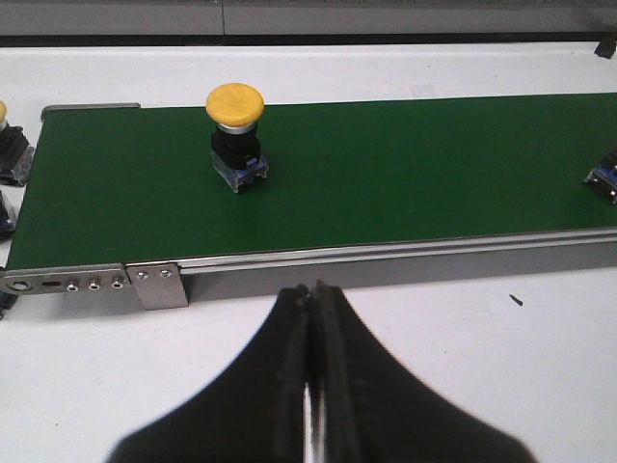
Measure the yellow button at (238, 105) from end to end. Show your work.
Actual span ~ 3.6 cm
Endpoints: (206, 105), (263, 105)
Apparent span = 263 - 206 = 57 px
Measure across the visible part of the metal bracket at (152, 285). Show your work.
Actual span ~ 3.2 cm
Endpoints: (135, 287), (181, 284)
Apparent span = sqrt((181 - 135)**2 + (287 - 284)**2) = 46 px
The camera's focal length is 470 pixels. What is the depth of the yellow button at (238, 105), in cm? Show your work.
Distance from the camera = focal length * actual span / apparent span = 470 * 3.6 / 57 = 29.7 cm
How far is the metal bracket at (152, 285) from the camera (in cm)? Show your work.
Distance from the camera = focal length * actual span / apparent span = 470 * 3.2 / 46 = 32.7 cm
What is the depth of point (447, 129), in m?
0.417
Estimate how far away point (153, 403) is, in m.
0.335
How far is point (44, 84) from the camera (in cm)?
50.2
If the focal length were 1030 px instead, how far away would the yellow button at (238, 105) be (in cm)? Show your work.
Distance from the camera = focal length * actual span / apparent span = 1030 * 3.6 / 57 = 65.1 cm
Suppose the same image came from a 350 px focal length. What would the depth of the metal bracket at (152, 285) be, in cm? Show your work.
Distance from the camera = focal length * actual span / apparent span = 350 * 3.2 / 46 = 24.3 cm
